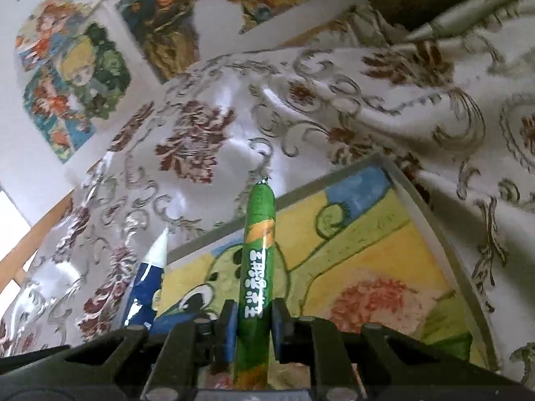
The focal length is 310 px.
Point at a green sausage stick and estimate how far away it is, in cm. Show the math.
Pixel: (255, 272)
Endpoints: (240, 282), (273, 284)
Size in pixels = sqrt((273 - 240)^2 + (284 - 282)^2) = 33 px
Physical size ≈ 1.4 cm
Depth = focal length * physical size / size in pixels = 310 * 1.4 / 33 = 13.2 cm
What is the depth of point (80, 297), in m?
0.474
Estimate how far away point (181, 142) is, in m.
0.494
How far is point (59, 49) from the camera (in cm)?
79.8
